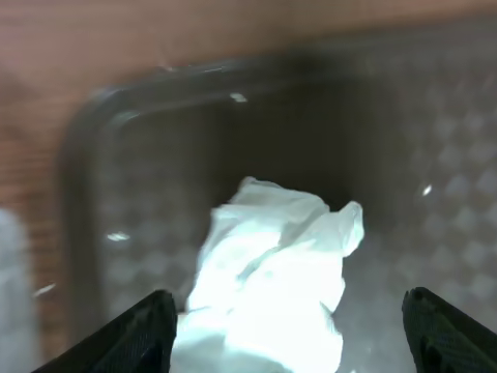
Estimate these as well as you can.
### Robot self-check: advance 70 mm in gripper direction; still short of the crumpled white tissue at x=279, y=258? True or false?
False.

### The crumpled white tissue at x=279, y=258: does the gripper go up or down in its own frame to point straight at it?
Down.

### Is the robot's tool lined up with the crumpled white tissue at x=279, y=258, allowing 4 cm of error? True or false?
True.

